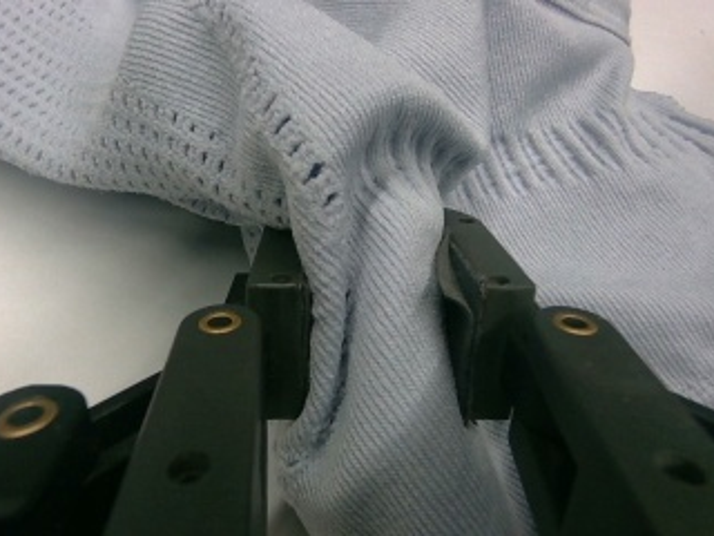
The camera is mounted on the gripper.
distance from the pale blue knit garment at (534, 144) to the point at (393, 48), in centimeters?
4
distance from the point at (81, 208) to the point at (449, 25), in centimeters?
11
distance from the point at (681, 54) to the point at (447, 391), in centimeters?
28
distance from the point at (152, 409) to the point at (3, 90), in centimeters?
10
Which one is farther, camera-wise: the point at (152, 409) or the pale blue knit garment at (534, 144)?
pale blue knit garment at (534, 144)
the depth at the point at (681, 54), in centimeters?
26
